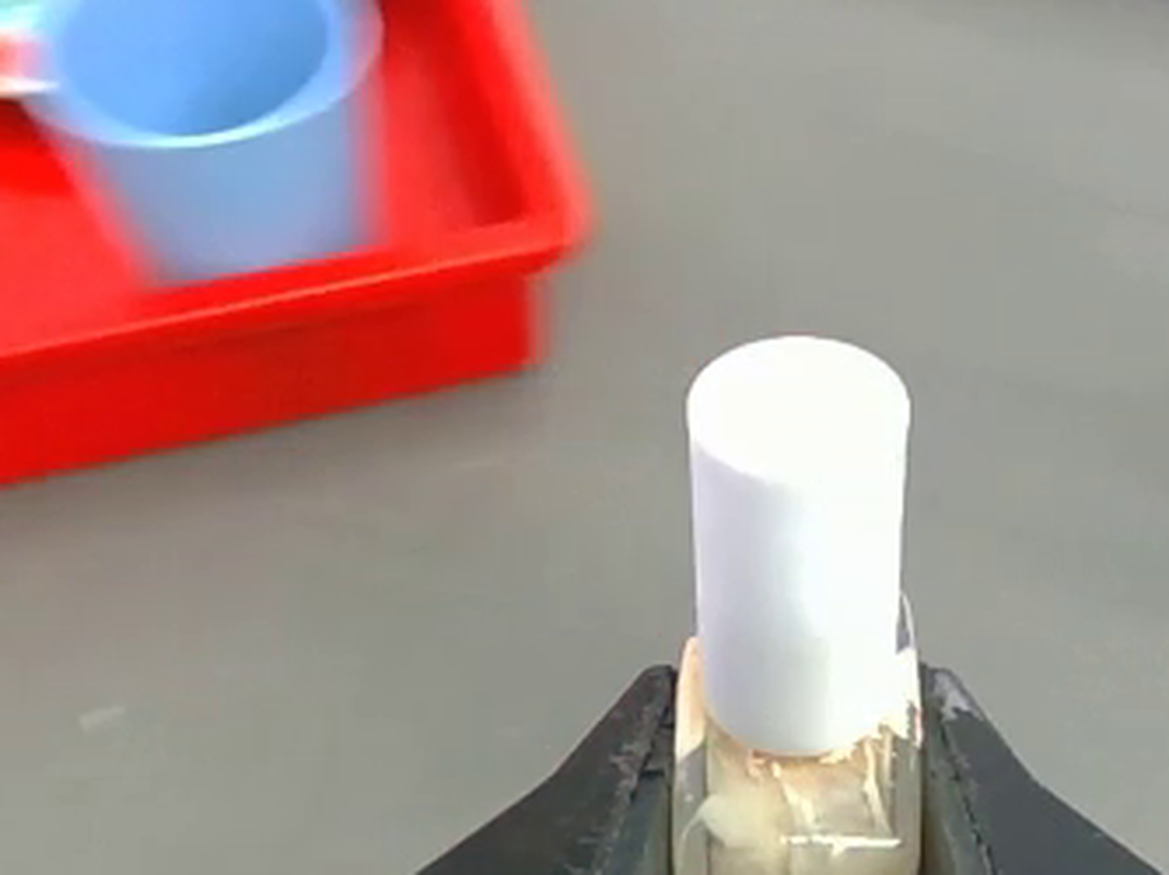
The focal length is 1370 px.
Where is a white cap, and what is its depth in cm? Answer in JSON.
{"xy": [799, 421], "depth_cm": 9.3}
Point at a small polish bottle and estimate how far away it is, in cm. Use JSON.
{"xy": [799, 680], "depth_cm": 10.3}
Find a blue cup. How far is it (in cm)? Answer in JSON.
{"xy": [208, 68], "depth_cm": 42.2}
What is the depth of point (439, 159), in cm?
53.9
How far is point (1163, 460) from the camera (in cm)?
49.4
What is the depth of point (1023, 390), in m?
0.51
